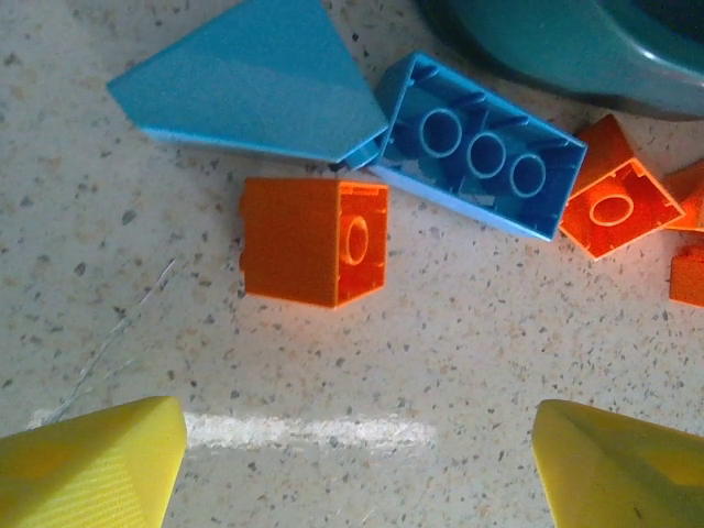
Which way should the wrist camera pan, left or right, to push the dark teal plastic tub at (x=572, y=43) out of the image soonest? left
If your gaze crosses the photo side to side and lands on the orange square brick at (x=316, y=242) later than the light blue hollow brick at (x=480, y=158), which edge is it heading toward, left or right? left
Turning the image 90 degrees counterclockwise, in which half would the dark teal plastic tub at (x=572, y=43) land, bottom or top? top
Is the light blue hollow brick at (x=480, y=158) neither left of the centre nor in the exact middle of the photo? yes
